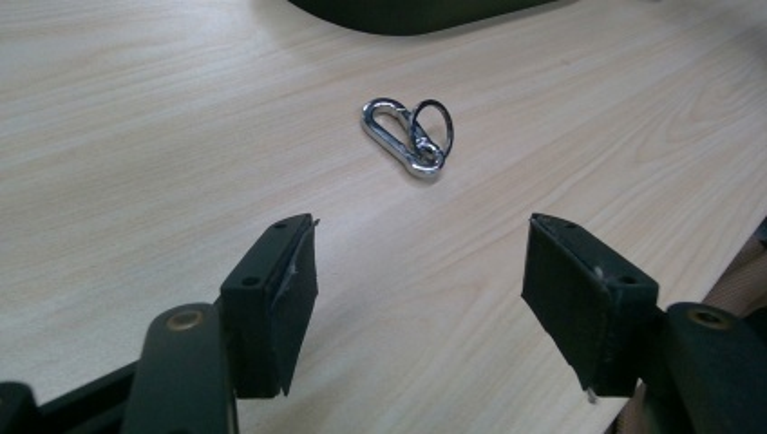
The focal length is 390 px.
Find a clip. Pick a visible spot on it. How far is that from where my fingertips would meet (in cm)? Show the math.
Where the fingertips would meet: at (417, 243), depth: about 11.4 cm
Clip: at (422, 156), depth: about 18.3 cm
Forward = object depth - fingertip depth = 18.3 - 11.4 = 6.9 cm
Right of the fingertips: about 0.8 cm
Down from the fingertips: about -3.6 cm
Total distance = sqrt(forward^2 + right^2 + down^2) = sqrt(6.9^2 + 0.8^2 + (-3.6)^2) = 7.8 cm
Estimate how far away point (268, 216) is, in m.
0.154
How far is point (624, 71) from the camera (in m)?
0.276
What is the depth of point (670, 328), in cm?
6.4
